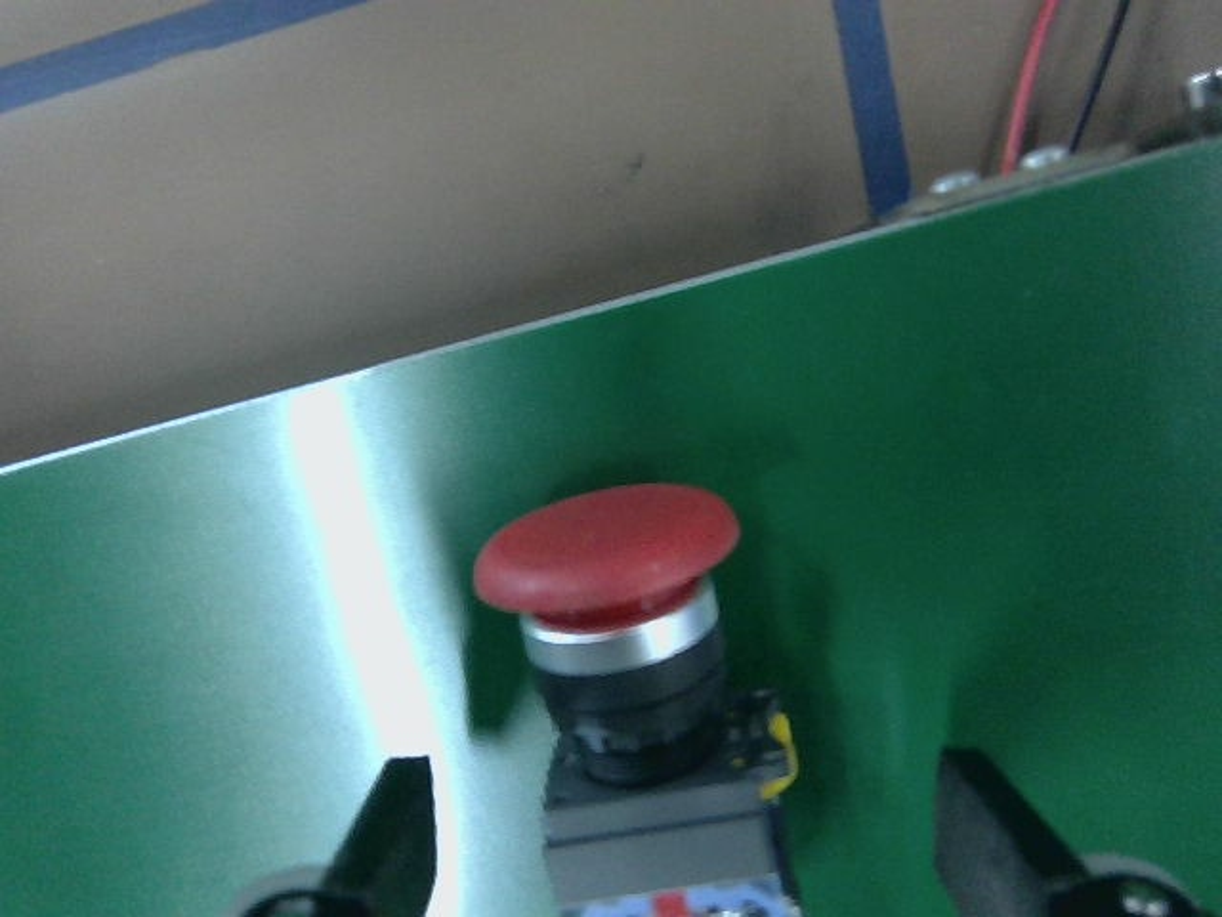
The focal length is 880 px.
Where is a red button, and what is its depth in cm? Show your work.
Location: (600, 558)
Edges: (476, 584), (737, 532)
Apparent size = sqrt((737 - 476)^2 + (584 - 532)^2) = 266 px
Real size ≈ 4.1 cm
Depth = focal length * real size / apparent size = 880 * 4.1 / 266 = 13.6 cm
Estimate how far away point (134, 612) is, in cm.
16.2
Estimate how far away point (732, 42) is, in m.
0.203
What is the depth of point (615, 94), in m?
0.207
